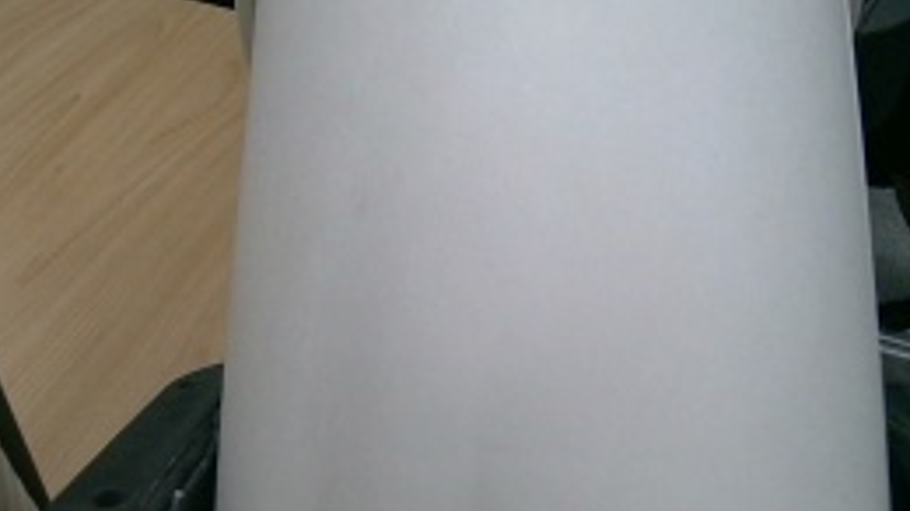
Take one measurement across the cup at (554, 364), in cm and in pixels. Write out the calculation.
Actual size ≈ 6.2 cm
Edges: (229, 364), (880, 364)
Size in the image = 880 − 229 = 651 px
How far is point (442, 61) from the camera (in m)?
0.067
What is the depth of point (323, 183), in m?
0.069
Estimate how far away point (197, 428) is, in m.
0.081
